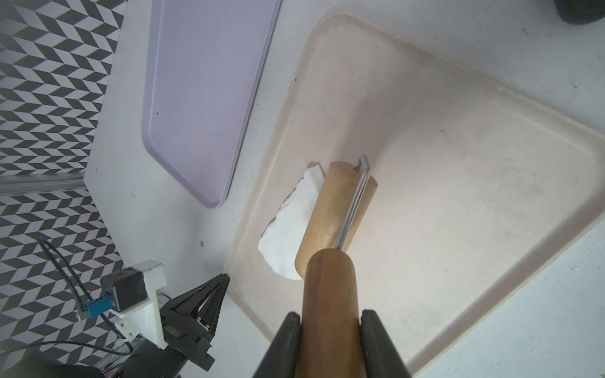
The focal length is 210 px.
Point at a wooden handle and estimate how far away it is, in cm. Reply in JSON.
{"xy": [331, 356], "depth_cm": 6.6}
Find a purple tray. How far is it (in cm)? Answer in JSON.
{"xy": [209, 37], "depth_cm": 28.2}
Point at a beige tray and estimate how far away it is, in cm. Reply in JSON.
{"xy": [488, 171], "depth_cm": 17.1}
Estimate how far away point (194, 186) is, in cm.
34.6
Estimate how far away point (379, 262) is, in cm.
22.4
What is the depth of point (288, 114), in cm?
24.5
